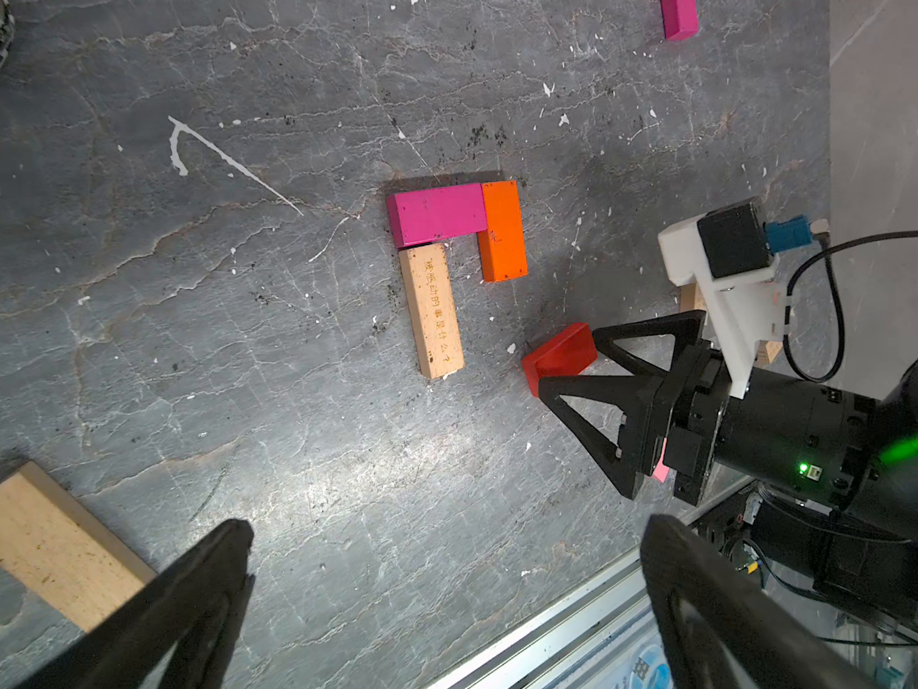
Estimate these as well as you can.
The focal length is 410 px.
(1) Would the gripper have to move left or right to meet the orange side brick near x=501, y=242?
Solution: right
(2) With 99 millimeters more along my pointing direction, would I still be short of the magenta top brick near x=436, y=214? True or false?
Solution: True.
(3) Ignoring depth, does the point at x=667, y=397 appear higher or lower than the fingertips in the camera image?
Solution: Higher.
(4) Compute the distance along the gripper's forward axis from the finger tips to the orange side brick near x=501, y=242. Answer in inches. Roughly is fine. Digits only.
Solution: 8
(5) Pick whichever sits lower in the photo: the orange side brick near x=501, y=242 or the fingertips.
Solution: The fingertips.
